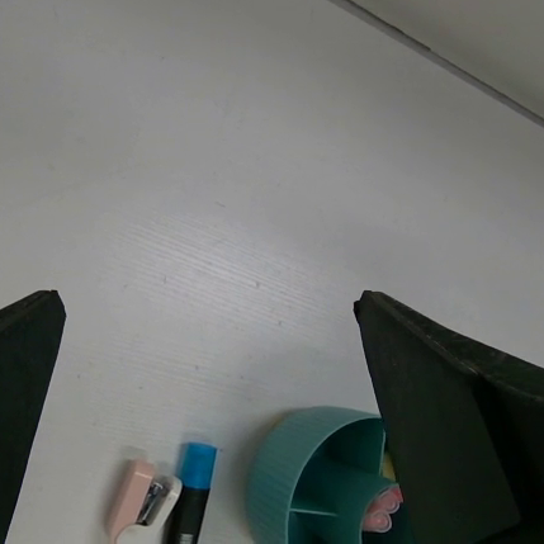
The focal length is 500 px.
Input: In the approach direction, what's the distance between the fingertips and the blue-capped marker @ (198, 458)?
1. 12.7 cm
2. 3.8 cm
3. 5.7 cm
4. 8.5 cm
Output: 2
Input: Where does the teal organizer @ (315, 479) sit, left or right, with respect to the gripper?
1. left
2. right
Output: 2
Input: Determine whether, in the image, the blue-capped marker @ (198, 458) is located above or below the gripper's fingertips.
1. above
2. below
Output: 2
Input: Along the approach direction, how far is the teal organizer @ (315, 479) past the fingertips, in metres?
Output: 0.020 m
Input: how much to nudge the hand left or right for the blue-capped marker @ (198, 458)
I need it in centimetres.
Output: 1.9 cm to the left
